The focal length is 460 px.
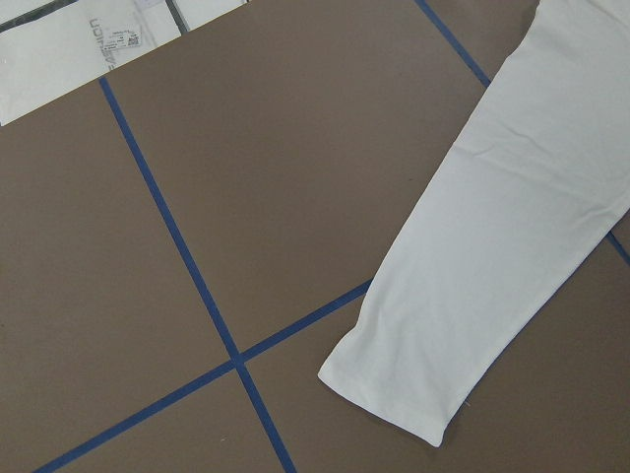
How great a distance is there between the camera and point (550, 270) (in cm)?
47.1

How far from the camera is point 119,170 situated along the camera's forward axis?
0.540 metres

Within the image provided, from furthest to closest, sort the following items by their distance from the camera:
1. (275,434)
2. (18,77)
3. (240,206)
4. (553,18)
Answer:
(18,77)
(553,18)
(240,206)
(275,434)

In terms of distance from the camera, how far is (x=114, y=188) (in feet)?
1.748

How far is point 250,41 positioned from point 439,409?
1.577ft

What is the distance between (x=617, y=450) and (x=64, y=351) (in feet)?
1.810

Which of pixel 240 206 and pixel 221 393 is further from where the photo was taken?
pixel 240 206

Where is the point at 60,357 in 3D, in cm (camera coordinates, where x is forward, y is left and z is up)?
(47.9, 26.7, -12.4)

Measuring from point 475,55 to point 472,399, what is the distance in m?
0.394

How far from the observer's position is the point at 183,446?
1.462ft

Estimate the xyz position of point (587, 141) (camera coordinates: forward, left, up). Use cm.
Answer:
(50.9, -30.3, 10.9)

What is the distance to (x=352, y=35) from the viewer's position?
1.879 ft

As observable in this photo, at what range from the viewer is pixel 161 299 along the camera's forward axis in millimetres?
491

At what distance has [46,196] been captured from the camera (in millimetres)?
536

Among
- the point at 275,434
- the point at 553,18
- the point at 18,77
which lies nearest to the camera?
the point at 275,434

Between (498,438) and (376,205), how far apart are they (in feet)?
0.848

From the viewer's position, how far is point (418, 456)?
43.0 centimetres

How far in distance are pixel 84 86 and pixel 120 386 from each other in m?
0.374

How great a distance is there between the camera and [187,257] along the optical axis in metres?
0.502

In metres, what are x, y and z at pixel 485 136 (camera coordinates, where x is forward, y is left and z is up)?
(0.520, -0.193, 0.117)

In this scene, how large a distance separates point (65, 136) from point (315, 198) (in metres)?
0.319

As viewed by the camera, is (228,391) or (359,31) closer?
(228,391)
